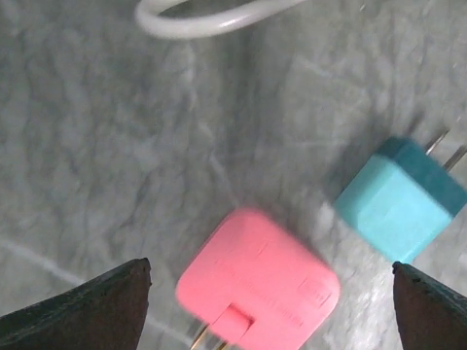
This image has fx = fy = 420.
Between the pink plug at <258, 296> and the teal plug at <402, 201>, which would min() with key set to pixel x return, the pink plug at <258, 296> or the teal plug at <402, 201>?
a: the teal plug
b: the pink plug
b
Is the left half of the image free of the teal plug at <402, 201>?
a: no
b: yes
b
